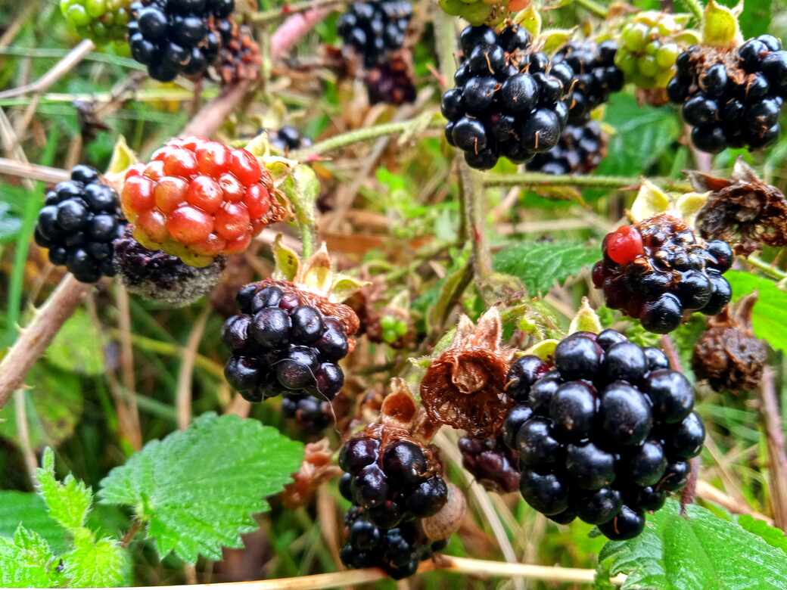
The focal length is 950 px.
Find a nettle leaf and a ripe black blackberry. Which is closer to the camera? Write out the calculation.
Nettle leaf: at (203, 484), depth ≈ 14.1 cm
Ripe black blackberry: at (602, 432), depth ≈ 9.9 cm
Comparison: 9.9 < 14.1
Answer: ripe black blackberry
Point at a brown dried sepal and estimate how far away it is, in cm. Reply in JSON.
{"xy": [471, 378], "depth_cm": 11.6}
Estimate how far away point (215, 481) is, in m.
0.142
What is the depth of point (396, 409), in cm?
12.5
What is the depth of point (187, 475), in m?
0.142
